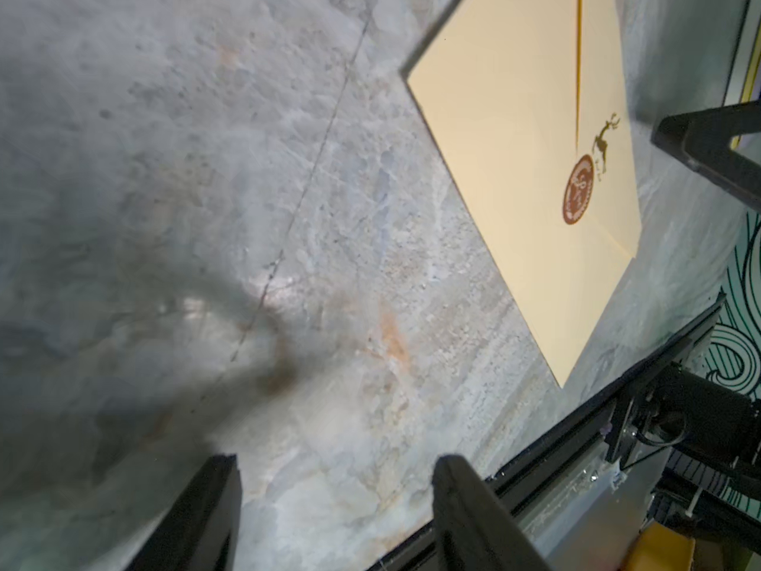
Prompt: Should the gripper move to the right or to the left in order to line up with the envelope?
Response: right

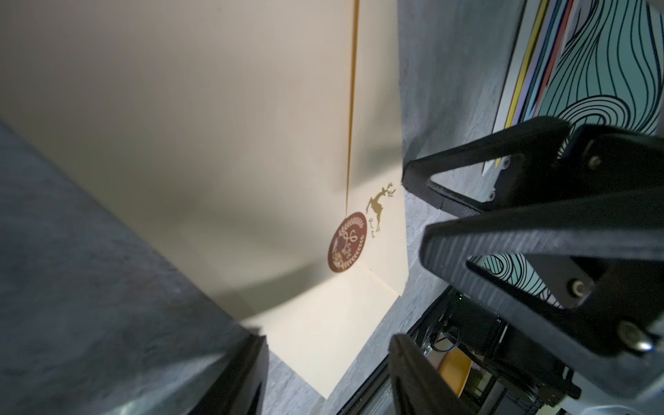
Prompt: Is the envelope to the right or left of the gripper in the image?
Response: left

